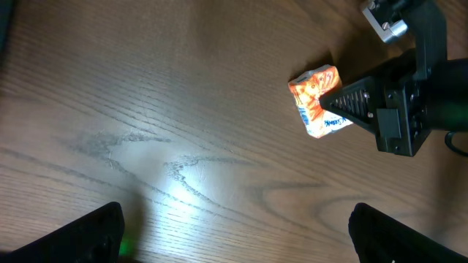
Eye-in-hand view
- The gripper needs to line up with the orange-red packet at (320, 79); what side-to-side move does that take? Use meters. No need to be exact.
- Maybe 0.09 meters right.
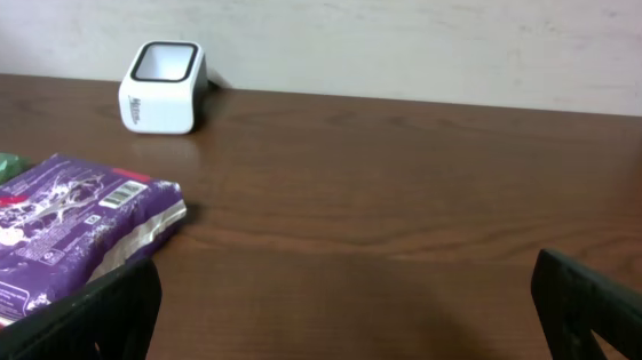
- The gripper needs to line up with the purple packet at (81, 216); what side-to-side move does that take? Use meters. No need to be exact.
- Maybe 0.18 meters left.
